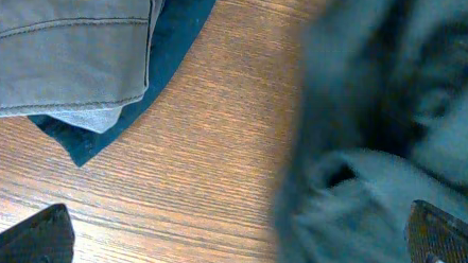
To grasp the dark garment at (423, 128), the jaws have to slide right.
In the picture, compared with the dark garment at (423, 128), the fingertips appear lower.
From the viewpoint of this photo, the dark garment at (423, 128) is 207mm away.
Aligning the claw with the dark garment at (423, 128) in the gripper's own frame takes 110mm to the right and 35mm down.
